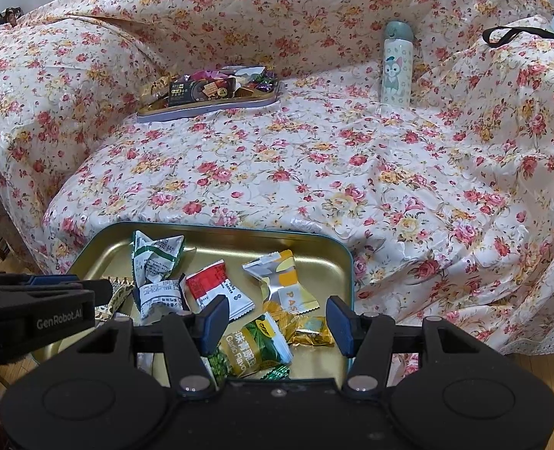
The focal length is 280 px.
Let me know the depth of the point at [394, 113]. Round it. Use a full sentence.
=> The scene depth at the point at [394, 113] is 49 cm.
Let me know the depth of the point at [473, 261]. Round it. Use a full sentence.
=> The scene depth at the point at [473, 261] is 25 cm.
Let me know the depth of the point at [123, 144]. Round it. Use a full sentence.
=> The scene depth at the point at [123, 144] is 48 cm.
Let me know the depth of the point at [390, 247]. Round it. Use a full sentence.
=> The scene depth at the point at [390, 247] is 28 cm.
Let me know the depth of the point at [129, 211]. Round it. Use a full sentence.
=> The scene depth at the point at [129, 211] is 34 cm.
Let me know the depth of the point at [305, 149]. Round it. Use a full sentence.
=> The scene depth at the point at [305, 149] is 41 cm.
